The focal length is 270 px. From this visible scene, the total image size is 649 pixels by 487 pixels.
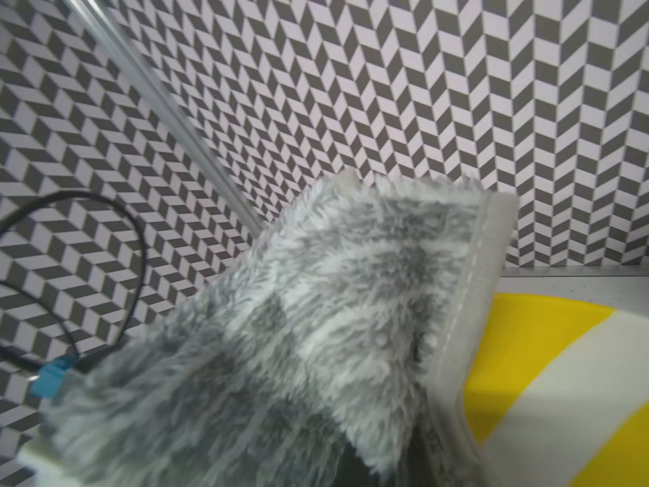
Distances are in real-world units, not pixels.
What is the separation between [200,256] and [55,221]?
22.3 centimetres

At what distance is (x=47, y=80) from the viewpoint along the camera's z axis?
0.447 meters

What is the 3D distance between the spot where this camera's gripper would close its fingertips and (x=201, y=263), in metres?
0.595

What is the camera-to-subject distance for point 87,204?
47.5cm

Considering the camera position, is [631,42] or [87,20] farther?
[87,20]

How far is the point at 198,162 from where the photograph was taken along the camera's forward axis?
601 mm

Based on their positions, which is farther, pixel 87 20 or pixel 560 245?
pixel 87 20

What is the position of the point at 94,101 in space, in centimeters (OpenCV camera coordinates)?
(-36.2, -21.1, 48.6)

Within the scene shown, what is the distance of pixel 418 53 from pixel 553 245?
0.330 meters

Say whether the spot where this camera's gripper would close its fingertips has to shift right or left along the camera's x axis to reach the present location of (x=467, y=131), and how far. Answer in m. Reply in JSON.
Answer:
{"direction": "right", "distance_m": 0.178}

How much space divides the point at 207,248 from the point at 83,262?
0.202 meters

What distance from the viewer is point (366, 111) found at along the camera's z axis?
0.390 m

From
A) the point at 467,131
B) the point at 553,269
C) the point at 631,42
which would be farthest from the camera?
the point at 553,269

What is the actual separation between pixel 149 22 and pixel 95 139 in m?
0.193

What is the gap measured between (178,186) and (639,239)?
0.766 m

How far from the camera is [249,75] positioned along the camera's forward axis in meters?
0.443

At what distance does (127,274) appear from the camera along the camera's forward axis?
0.518 meters

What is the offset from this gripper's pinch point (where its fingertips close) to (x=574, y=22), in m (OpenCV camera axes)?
(0.226, -0.250, 0.142)

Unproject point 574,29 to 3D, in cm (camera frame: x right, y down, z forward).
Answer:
(24.1, -19.3, 23.8)

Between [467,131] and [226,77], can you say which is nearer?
[467,131]

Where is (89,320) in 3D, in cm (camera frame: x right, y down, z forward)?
(-37.1, 11.6, 48.2)

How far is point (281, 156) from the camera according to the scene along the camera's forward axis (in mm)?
525

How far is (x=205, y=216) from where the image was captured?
2.061ft

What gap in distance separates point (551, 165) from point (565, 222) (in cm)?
9.3

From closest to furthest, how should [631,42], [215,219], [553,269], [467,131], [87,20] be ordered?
[631,42], [467,131], [553,269], [87,20], [215,219]

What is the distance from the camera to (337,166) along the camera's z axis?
0.477m

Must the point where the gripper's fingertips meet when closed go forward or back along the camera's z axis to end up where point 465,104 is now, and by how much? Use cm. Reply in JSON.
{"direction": "forward", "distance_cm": 23.0}
